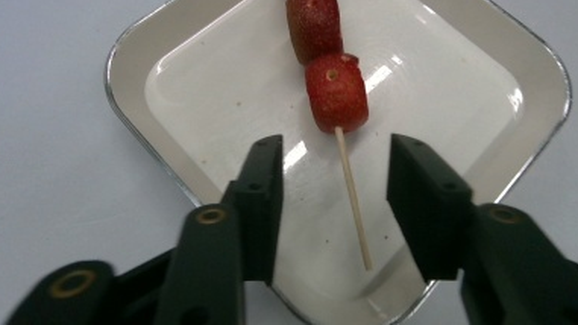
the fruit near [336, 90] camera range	114 millimeters.
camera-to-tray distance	151 millimeters.
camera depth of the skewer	109 millimeters.
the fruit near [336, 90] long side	29 millimeters.
